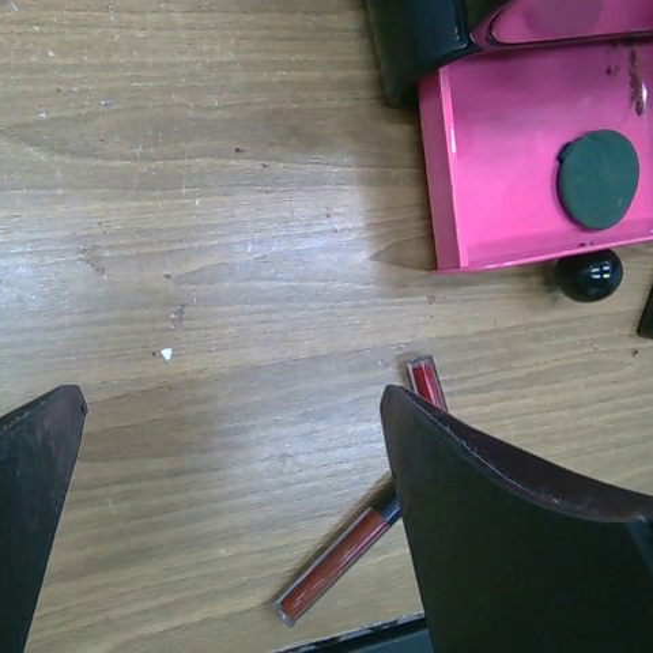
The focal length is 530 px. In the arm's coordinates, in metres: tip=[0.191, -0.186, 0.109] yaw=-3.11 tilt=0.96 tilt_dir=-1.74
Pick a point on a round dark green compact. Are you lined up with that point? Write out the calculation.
Round dark green compact: pixel (599, 166)
Where the gripper would land if it went straight down: (182, 386)
Offset right in the image ≈ 0.220 m
Offset up in the image ≈ 0.115 m
Image right, in the arm's axes = (cos(yaw), sin(yaw)) = (cos(-3.11), sin(-3.11)) = (-1.000, -0.032)
Image up, in the arm's axes = (-sin(yaw), cos(yaw)) = (0.032, -1.000)
Move = offset right × image right + offset up × image up = 0.220 × (-1.000, -0.032) + 0.115 × (0.032, -1.000) = (-0.216, -0.122) m
Target = tip + move = (0.191, -0.186) + (-0.216, -0.122) = (-0.025, -0.308) m
Length of the move = √((-0.216)² + (-0.122)²) = 0.248 m
Lined up (within 0.02 m)? 0.248 ≥ 0.02, so no
